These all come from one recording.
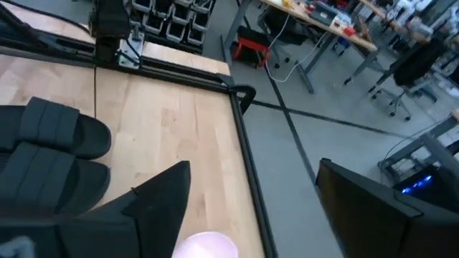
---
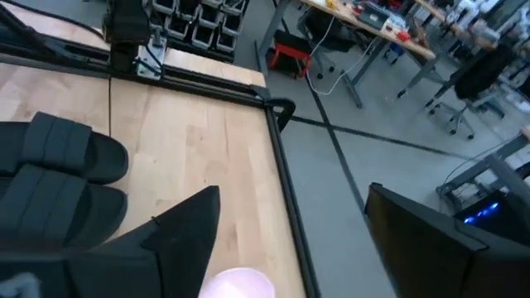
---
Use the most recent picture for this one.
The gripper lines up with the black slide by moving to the left.
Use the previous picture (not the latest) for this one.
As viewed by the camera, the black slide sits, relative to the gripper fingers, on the left.
